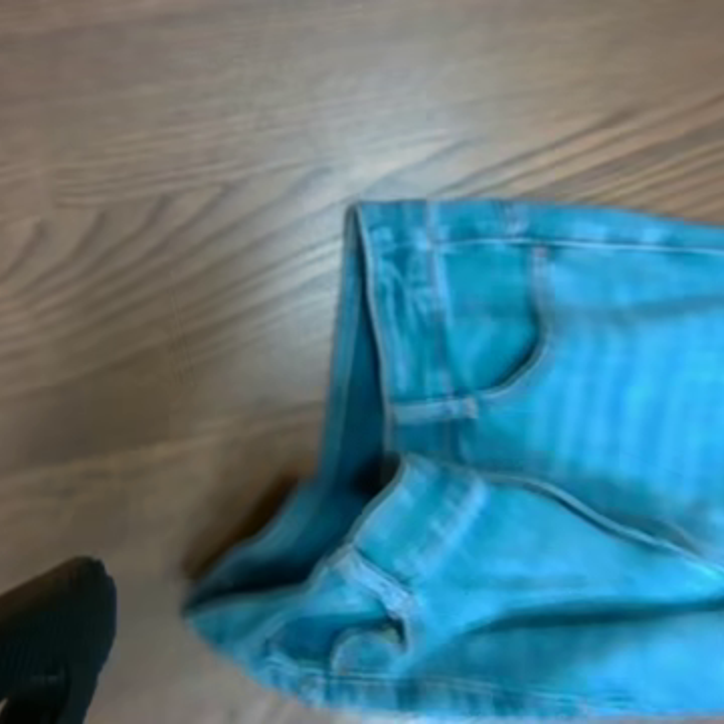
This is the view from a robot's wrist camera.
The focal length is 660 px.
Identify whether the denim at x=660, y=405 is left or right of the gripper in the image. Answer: right
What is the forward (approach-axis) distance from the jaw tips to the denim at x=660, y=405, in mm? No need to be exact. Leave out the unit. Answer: 273
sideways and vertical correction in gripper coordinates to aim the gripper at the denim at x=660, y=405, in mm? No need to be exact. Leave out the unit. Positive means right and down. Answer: (141, 124)
